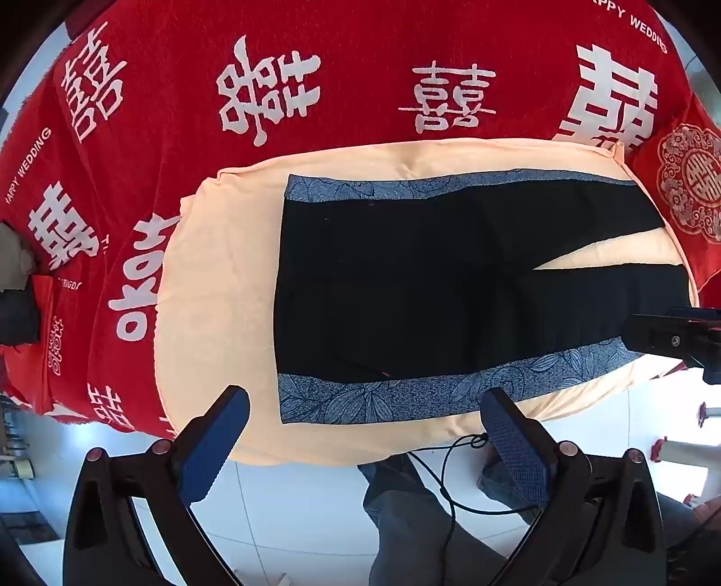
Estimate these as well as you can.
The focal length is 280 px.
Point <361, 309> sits 345 mm from the camera.
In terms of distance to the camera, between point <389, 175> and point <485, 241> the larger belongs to point <389, 175>.
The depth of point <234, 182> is 455 mm.
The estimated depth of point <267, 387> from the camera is 350 mm.
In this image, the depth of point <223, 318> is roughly 380 mm.
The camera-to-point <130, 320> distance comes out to 404 mm.
